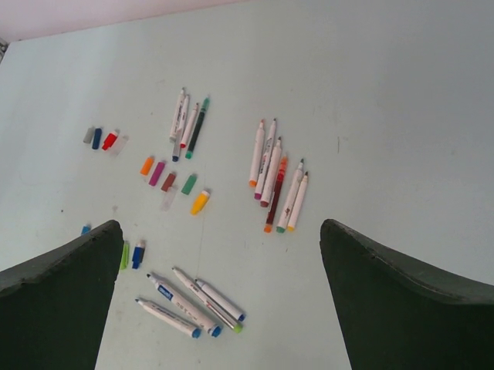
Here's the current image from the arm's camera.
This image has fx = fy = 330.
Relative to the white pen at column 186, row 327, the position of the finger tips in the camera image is higher.
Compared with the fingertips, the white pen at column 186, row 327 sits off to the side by 47 mm left.
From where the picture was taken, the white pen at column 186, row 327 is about 444 mm away.
